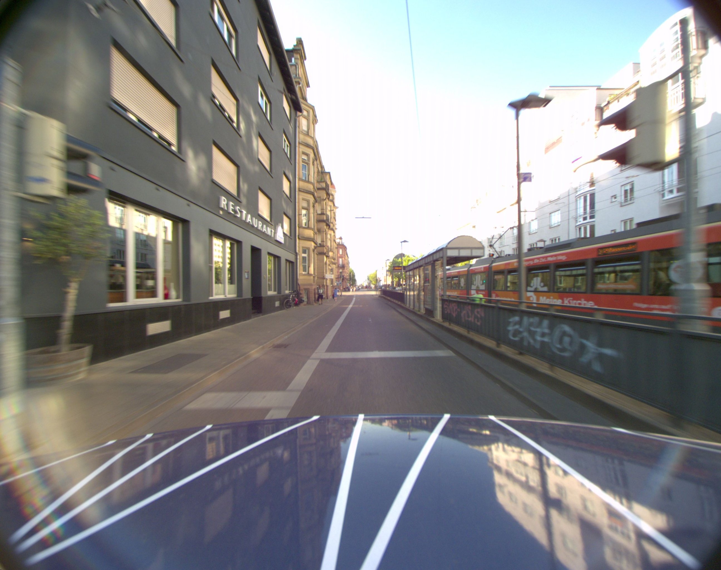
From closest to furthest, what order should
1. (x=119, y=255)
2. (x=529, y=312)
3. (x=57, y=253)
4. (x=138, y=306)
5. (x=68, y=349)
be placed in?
1. (x=57, y=253)
2. (x=68, y=349)
3. (x=119, y=255)
4. (x=138, y=306)
5. (x=529, y=312)

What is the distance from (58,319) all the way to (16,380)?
2.90 ft

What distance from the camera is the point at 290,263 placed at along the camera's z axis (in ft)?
61.8

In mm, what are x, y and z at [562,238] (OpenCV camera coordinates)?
(20192, -4933, 25460)

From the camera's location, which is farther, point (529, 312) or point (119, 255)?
point (529, 312)

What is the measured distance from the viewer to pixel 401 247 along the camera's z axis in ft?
58.9

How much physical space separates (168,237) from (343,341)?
5899 millimetres

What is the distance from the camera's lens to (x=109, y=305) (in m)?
5.40

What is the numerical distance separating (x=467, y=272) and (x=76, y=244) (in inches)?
804

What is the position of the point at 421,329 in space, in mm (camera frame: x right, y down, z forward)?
(2235, 1538, 9466)

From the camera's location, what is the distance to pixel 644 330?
23.7 feet

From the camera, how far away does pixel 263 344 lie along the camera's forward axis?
7318 mm

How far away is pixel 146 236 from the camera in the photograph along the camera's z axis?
7276mm

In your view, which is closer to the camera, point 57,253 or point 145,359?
point 57,253

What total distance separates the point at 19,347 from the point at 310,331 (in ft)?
21.9

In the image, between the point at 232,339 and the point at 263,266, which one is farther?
the point at 263,266

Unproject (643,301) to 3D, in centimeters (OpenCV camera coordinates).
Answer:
(802, 38, 720)

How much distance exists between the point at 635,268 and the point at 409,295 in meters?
9.25

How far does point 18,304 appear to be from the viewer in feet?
12.7

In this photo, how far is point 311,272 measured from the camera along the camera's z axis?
2119 cm

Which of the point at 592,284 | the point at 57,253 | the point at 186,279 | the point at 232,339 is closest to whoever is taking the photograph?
the point at 57,253

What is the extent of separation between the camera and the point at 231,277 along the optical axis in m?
10.4

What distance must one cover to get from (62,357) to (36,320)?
69 cm
